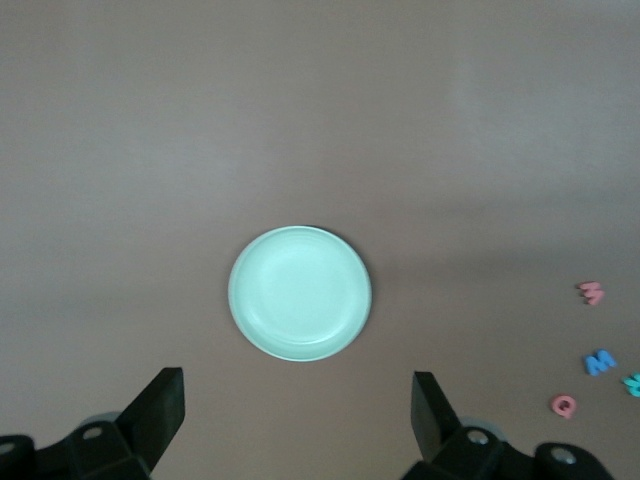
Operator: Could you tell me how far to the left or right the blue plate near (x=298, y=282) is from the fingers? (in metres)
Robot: 0.027 left
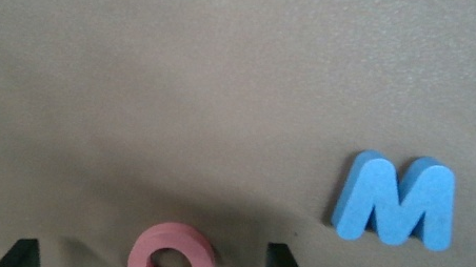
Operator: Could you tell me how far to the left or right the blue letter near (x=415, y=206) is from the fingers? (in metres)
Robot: 0.091 right
